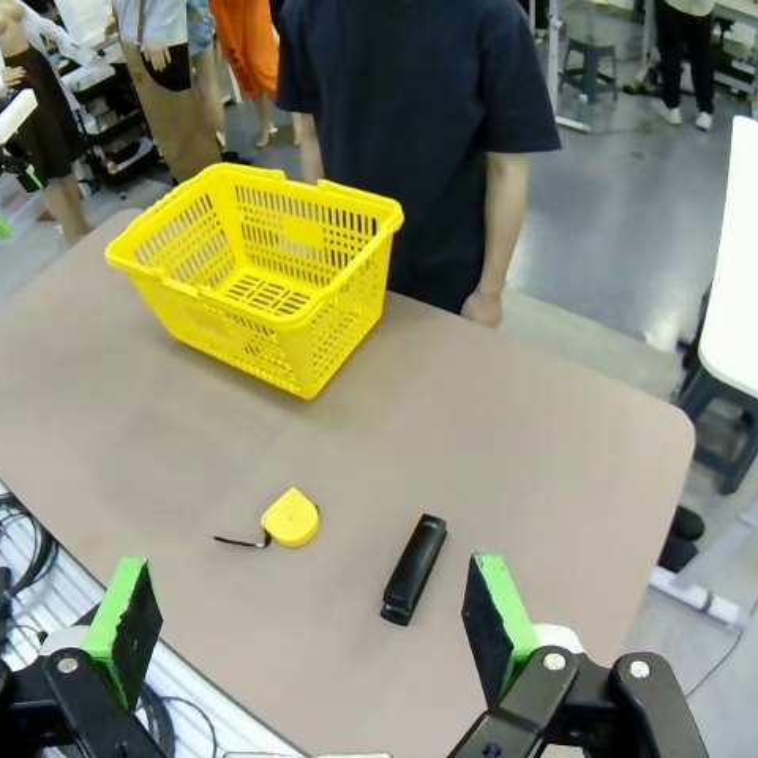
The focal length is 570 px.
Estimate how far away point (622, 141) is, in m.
2.810
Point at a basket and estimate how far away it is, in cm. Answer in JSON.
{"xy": [261, 267], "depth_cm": 94.4}
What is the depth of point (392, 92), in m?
0.778
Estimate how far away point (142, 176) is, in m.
3.186
